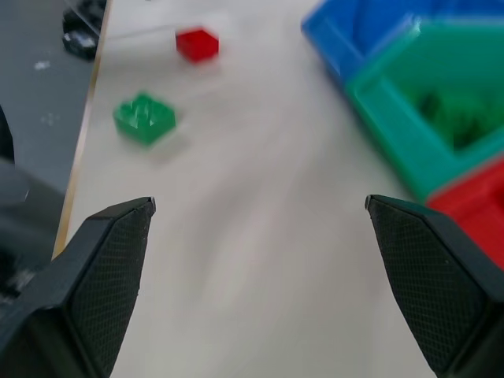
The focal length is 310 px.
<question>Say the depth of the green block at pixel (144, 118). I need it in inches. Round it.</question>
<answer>9</answer>
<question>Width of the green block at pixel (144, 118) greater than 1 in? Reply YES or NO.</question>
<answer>YES</answer>
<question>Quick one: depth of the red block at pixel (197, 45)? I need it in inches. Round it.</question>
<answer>12</answer>
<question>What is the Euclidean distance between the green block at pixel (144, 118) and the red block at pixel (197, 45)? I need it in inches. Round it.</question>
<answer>5</answer>
